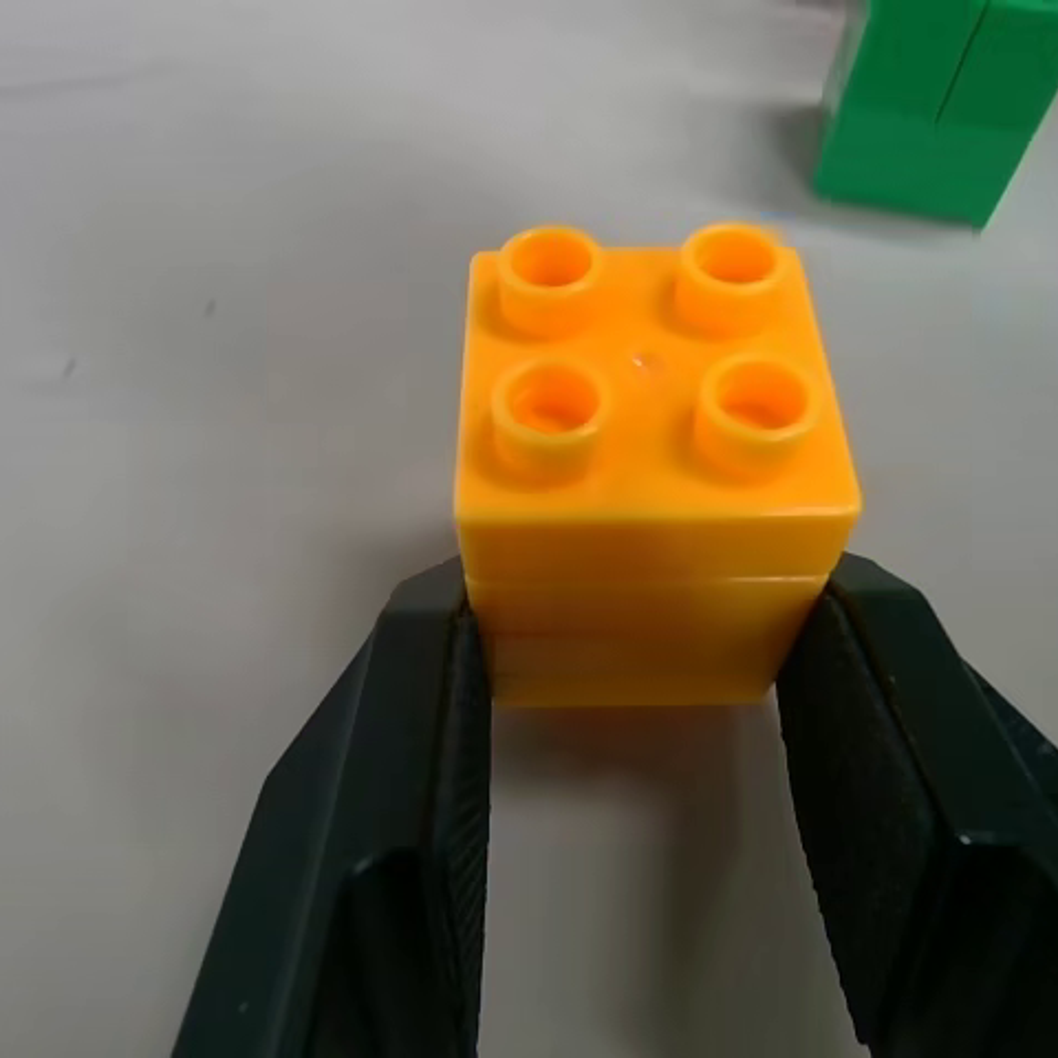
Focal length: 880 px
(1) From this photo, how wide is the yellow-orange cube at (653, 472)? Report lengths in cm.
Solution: My estimate is 3 cm.
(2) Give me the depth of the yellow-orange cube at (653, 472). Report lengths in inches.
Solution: It's about 3 in away.
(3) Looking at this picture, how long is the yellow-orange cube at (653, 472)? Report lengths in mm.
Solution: 48 mm end to end.
